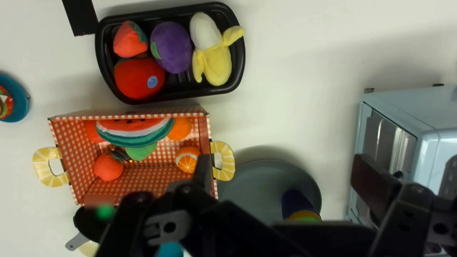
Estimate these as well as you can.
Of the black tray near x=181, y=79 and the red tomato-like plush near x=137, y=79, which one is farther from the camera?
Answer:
The black tray.
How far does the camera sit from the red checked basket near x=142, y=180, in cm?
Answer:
Approx. 53.7 centimetres.
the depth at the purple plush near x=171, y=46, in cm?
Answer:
Approx. 40.9 centimetres.
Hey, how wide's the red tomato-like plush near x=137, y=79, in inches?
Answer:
Approx. 3.3 inches.
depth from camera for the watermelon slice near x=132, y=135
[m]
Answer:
Approx. 0.446 metres.
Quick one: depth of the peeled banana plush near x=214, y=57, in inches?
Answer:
Approx. 16.7 inches.
